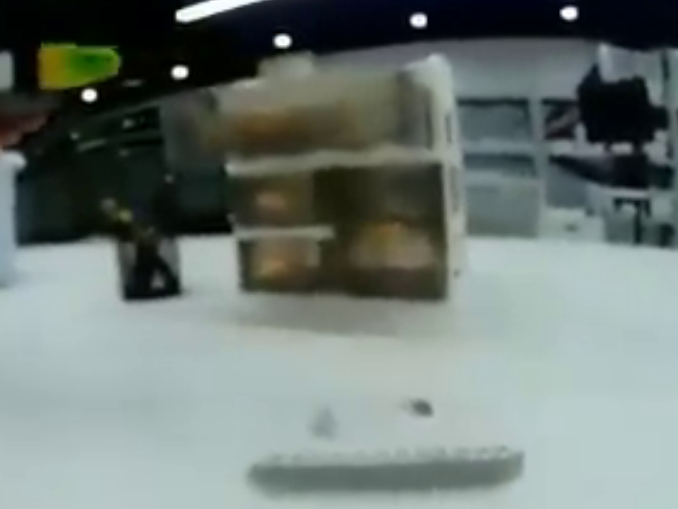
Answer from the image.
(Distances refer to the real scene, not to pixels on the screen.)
| pixel (495, 454) to pixel (348, 264) dist | 330 millimetres. |
| pixel (396, 112) to pixel (353, 196) dist | 141 millimetres. |
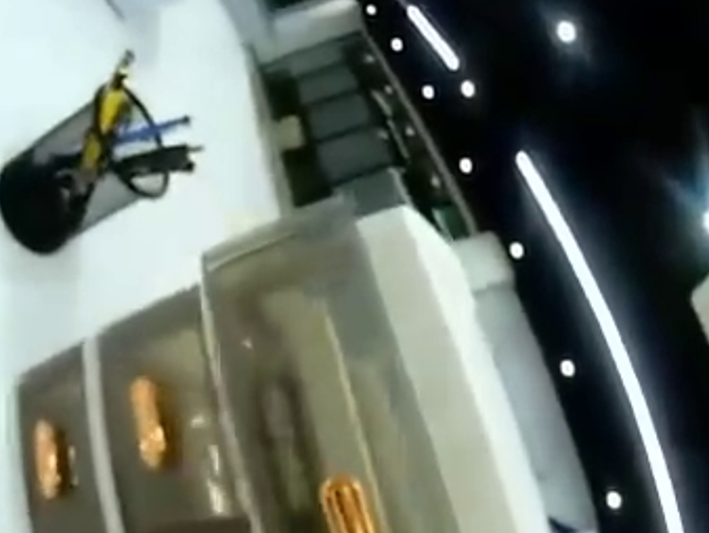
| pixel (689, 481) to pixel (108, 477) dist | 3856 millimetres. |
| pixel (707, 103) to pixel (577, 219) dist | 1948 millimetres. |
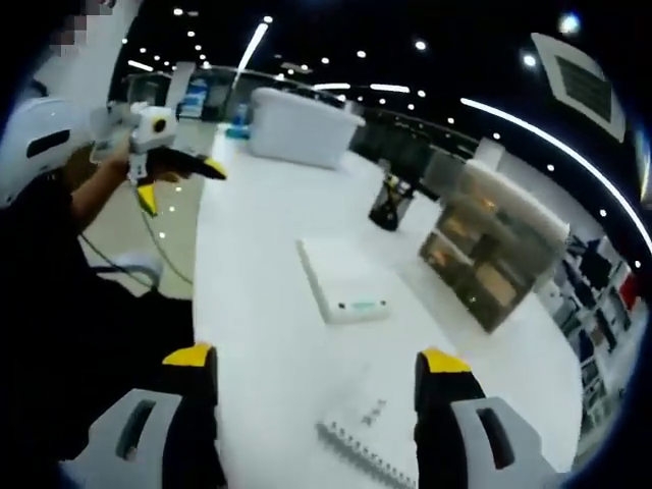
| pixel (402, 324) to pixel (351, 302) dist | 79 millimetres. |
| pixel (496, 274) to pixel (436, 269) dist | 128 millimetres. |
